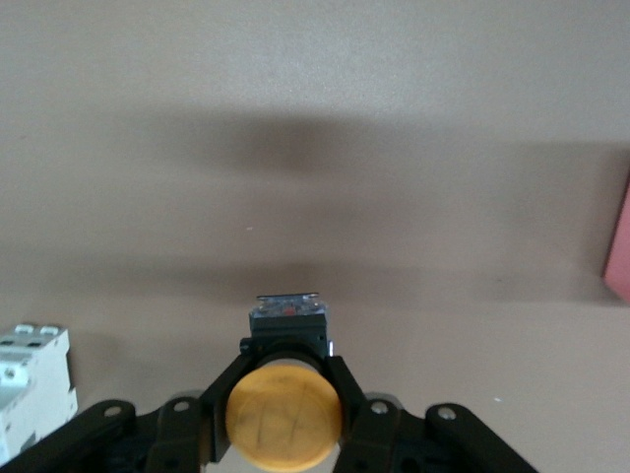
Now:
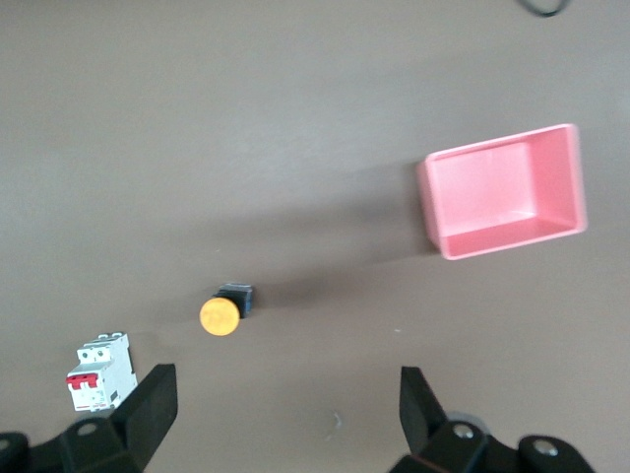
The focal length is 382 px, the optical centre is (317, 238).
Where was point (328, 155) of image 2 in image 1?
[494, 101]
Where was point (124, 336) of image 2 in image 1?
[62, 335]
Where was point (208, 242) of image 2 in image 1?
[237, 210]
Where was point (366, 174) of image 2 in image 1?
[545, 153]
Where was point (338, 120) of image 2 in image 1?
[534, 37]
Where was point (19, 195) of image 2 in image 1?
out of view
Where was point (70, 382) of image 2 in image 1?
out of view
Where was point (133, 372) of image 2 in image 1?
[72, 389]
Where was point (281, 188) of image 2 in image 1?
[392, 142]
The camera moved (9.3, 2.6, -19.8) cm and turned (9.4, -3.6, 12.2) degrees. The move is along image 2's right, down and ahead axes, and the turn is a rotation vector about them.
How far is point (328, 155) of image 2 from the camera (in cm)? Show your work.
In image 1: (494, 101)
Lens distortion: small
Corrected for the turn = (494, 101) rotated by (-9.4, 3.6, -12.2) degrees = (488, 130)
Shift in x = 488 − 328 = 160 px
Pixels from centre = 488 − 317 = 171 px
Depth = (focal length × move right − pixels from centre × move ahead) / shift = (382 × 9.3 − 171 × (-19.8)) / 160 = (3552.6 − (-3385.8)) / 160 = 6938.4 / 160 = 43.4 cm
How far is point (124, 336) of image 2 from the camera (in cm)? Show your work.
In image 1: (62, 335)
Lens distortion: small
Corrected for the turn = (62, 335) rotated by (-9.4, 3.6, -12.2) degrees = (113, 452)
Shift in y = 452 − 336 = 116 px
Pixels from centre = 452 − 238 = 214 px
Depth = (focal length × move down − pixels from centre × move ahead) / shift = (382 × 2.6 − 214 × (-19.8)) / 116 = (993.2 − (-4237.2)) / 116 = 5230.4 / 116 = 45.1 cm
